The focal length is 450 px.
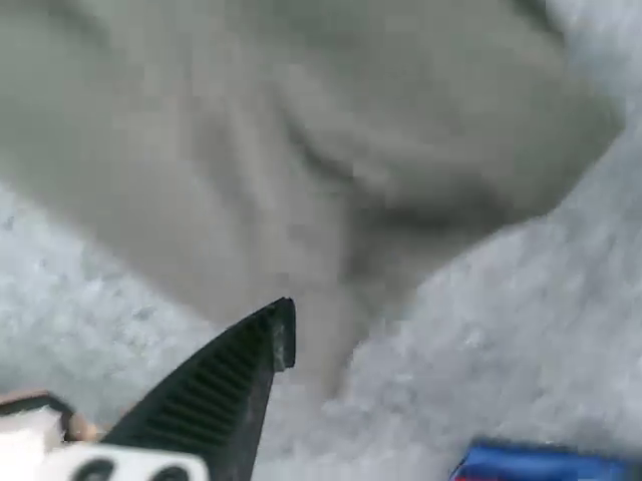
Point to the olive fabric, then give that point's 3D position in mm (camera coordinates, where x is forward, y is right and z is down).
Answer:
(252, 129), at (167, -29, -41)

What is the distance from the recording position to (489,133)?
16.2cm

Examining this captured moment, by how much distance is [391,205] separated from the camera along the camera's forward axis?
0.582 ft

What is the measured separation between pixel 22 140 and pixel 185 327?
101mm

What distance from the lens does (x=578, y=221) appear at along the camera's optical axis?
176mm

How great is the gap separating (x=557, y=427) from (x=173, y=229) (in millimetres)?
209

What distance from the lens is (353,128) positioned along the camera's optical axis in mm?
164

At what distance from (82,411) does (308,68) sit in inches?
8.40

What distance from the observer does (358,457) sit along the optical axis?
9.77 inches

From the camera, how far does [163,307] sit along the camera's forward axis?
0.207 meters

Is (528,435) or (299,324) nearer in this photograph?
(299,324)

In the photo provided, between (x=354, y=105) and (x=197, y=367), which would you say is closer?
(x=197, y=367)

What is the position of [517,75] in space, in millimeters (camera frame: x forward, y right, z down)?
(153, 63, -56)

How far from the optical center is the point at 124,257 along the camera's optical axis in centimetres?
19.6

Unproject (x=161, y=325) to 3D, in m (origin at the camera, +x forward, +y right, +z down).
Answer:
(0.212, -0.079, 0.039)

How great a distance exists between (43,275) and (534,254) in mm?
211

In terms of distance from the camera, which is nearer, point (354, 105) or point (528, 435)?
point (354, 105)

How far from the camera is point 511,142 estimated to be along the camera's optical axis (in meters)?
0.164
